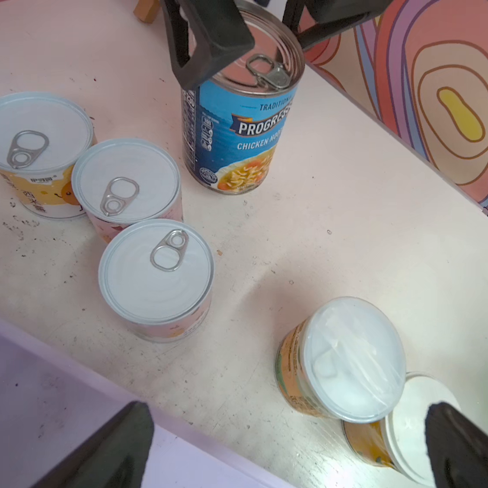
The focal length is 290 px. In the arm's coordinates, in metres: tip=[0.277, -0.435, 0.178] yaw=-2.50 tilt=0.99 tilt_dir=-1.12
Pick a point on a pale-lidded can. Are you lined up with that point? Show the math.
Pale-lidded can: at (31, 128)
Going straight down, the gripper lands at: (231, 421)
Error right in the picture ≈ -0.175 m
Error up in the picture ≈ 0.182 m
Picture right, in the arm's axes = (cos(yaw), sin(yaw)) = (cos(-2.50), sin(-2.50)) = (-0.801, -0.598)
Picture up, in the arm's axes = (-sin(yaw), cos(yaw)) = (0.598, -0.801)
Move = error right × picture right + error up × picture up = -0.175 × (-0.801, -0.598) + 0.182 × (0.598, -0.801) = (0.249, -0.041) m
Target = tip + move = (0.277, -0.435) + (0.249, -0.041) = (0.526, -0.476) m
Length of the move = √(0.249² + (-0.041)²) = 0.252 m
Lined up (within 0.02 m)? 0.252 ≥ 0.02, so no
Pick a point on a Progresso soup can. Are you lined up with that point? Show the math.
Progresso soup can: at (235, 110)
Going straight down, the gripper lands at: (231, 421)
Error right in the picture ≈ -0.028 m
Error up in the picture ≈ 0.176 m
Picture right, in the arm's axes = (cos(yaw), sin(yaw)) = (cos(-2.50), sin(-2.50)) = (-0.801, -0.598)
Picture up, in the arm's axes = (-sin(yaw), cos(yaw)) = (0.598, -0.801)
Move = error right × picture right + error up × picture up = -0.028 × (-0.801, -0.598) + 0.176 × (0.598, -0.801) = (0.128, -0.124) m
Target = tip + move = (0.277, -0.435) + (0.128, -0.124) = (0.405, -0.559) m
Length of the move = √(0.128² + (-0.124)²) = 0.178 m
Lined up (within 0.02 m)? 0.178 ≥ 0.02, so no
